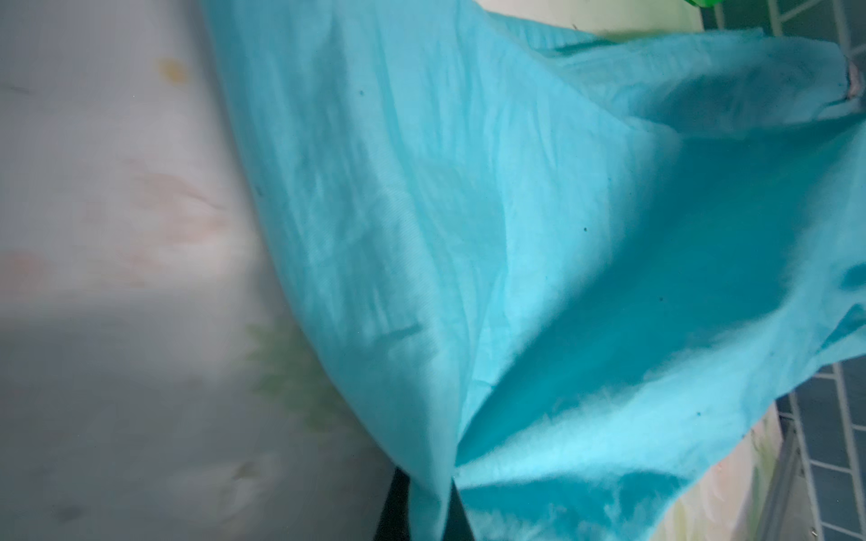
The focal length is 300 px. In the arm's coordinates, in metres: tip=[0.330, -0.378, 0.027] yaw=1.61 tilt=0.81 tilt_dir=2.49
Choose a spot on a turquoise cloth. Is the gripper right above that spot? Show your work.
Turquoise cloth: at (467, 210)
Where the gripper would land: (407, 442)
Error right in the picture ≈ 0.010 m
Error up in the picture ≈ 0.073 m
Picture right, in the arm's axes = (cos(yaw), sin(yaw)) = (cos(1.61), sin(1.61)) = (-0.039, 0.999)
Picture up, in the arm's axes = (-sin(yaw), cos(yaw)) = (-0.999, -0.039)
Move = error right * picture right + error up * picture up = 0.010 * (-0.039, 0.999) + 0.073 * (-0.999, -0.039) = (-0.073, 0.007) m
Goal = tip + move = (0.330, -0.378) + (-0.073, 0.007) = (0.257, -0.371) m
Length of the move = sqrt((-0.073)^2 + 0.007^2) = 0.073 m
Lined up (within 0.02 m)? 0.073 >= 0.02, so no
